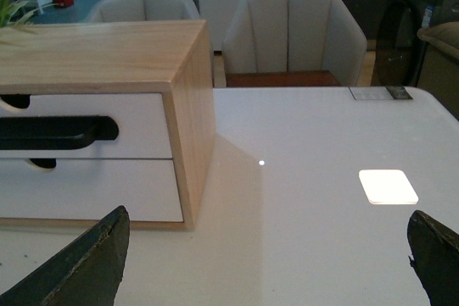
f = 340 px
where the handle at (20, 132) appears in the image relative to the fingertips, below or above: Above
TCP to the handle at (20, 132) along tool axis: 9.0 in
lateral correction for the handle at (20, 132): Left
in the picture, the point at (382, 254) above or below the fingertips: Below
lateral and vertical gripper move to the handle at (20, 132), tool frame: Left by 9.3 in, down by 3.6 in
